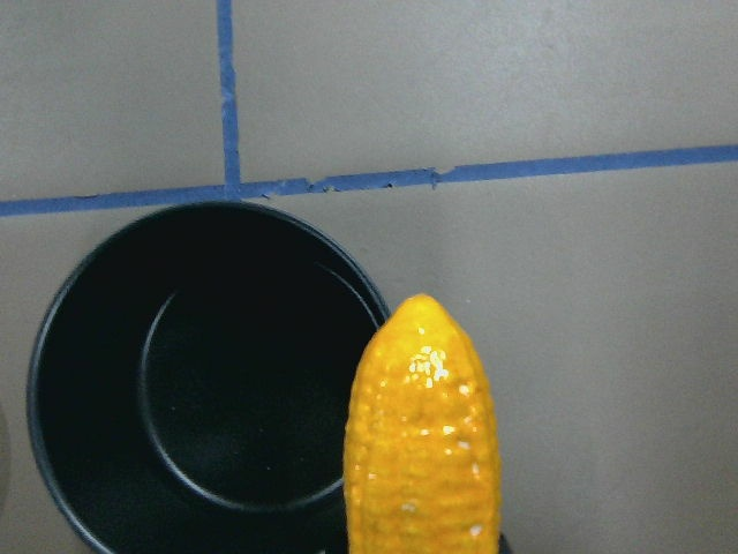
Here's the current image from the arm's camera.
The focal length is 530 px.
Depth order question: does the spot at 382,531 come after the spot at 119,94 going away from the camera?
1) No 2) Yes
1) No
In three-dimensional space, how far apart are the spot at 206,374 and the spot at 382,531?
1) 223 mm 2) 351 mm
1) 223 mm
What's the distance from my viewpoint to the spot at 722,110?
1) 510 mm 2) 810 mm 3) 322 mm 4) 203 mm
3) 322 mm
